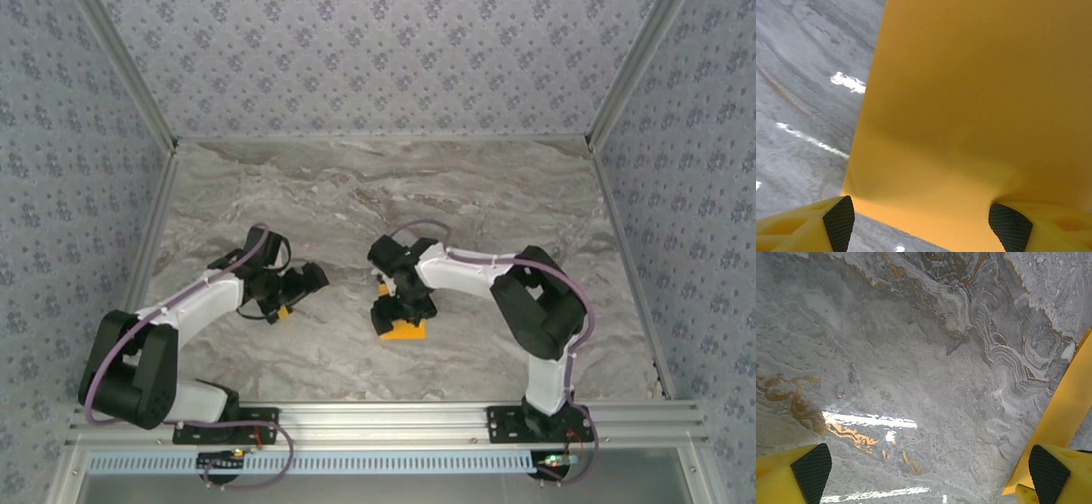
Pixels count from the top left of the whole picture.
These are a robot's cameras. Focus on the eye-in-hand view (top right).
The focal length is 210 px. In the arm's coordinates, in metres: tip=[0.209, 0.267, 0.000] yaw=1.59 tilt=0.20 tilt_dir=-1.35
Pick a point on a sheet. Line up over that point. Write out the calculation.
Sheet: at (976, 105)
Where the gripper would land: (927, 202)
Error right in the picture ~ 0.017 m
Error up in the picture ~ 0.049 m
Picture right, in the arm's axes = (cos(yaw), sin(yaw)) = (cos(1.59), sin(1.59)) = (-0.019, 1.000)
Picture up, in the arm's axes = (-sin(yaw), cos(yaw)) = (-1.000, -0.019)
Move = error right * picture right + error up * picture up = 0.017 * (-0.019, 1.000) + 0.049 * (-1.000, -0.019) = (-0.049, 0.016) m
Goal = tip + move = (0.209, 0.267) + (-0.049, 0.016) = (0.160, 0.283) m
Length of the move = sqrt((-0.049)**2 + 0.016**2) = 0.052 m
Lined up before moving (within 0.02 m)? 0.052 >= 0.02, so no
